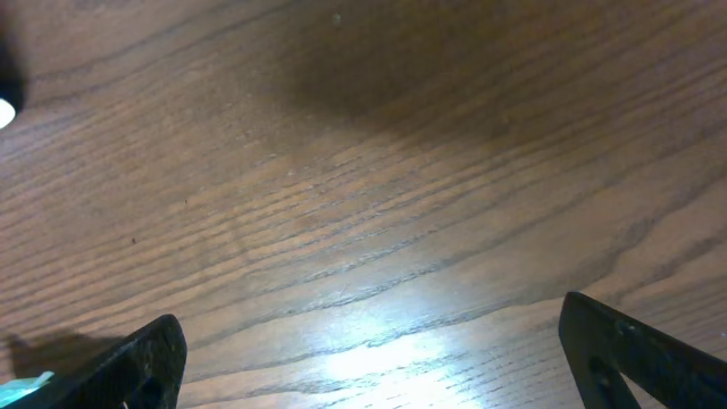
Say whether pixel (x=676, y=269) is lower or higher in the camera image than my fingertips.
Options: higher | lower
higher
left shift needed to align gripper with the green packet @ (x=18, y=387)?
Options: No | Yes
Yes
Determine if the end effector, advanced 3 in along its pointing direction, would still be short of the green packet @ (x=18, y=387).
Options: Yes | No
No
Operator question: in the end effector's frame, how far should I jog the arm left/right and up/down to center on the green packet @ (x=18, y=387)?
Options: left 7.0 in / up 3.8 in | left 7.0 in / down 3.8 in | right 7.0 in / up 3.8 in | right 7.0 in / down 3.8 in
left 7.0 in / down 3.8 in
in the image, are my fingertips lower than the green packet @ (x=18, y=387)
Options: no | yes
no
